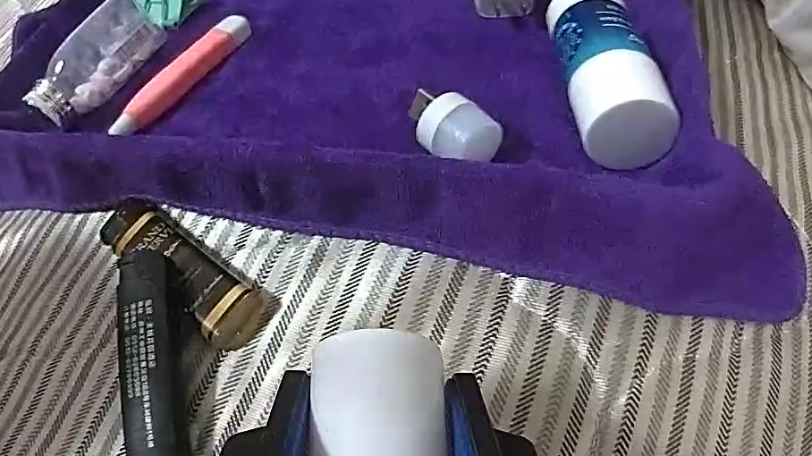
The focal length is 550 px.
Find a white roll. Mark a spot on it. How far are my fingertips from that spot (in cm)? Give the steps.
Where the fingertips would meet: at (384, 399), depth ~ 12.9 cm
White roll: at (380, 413), depth ~ 10.0 cm
Ahead = object depth - fingertip depth = 10.0 - 12.9 = -2.9 cm
Right of the fingertips ~ -0.1 cm
Down from the fingertips ~ -0.6 cm
Distance = sqrt(ahead**2 + right**2 + down**2) = sqrt((-2.9)**2 + (-0.1)**2 + (-0.6)**2) = 3.0 cm
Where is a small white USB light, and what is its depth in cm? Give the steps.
Location: (458, 127)
Edge pixels: (415, 123), (502, 129)
Apparent size = sqrt((502 - 415)**2 + (129 - 123)**2) = 87 px
Actual size ~ 3.0 cm
Distance from the camera = focal length * actual size / apparent size = 550 * 3.0 / 87 = 19.0 cm
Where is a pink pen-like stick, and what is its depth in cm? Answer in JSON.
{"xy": [184, 74], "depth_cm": 23.9}
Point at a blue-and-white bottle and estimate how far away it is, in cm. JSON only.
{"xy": [605, 69], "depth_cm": 16.9}
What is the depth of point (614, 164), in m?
0.178
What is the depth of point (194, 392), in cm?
16.7
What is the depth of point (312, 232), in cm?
19.3
